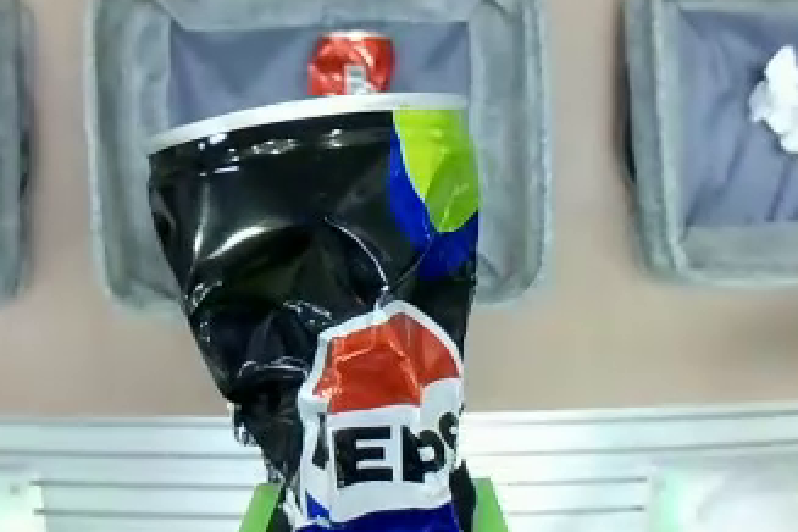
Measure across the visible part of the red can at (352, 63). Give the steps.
True size ≈ 5.4 cm
Edge pixels: (311, 63), (394, 63)
Apparent size = 394 − 311 = 83 px
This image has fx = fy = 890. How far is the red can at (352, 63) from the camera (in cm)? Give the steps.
Distance from the camera = focal length × true size ÷ apparent size = 890 × 5.4 ÷ 83 = 57.9 cm
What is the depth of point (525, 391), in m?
0.633
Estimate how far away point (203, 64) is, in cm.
59.1
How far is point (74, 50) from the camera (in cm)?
59.9
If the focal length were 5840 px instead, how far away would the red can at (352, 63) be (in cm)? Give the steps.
Distance from the camera = focal length × true size ÷ apparent size = 5840 × 5.4 ÷ 83 = 380.0 cm
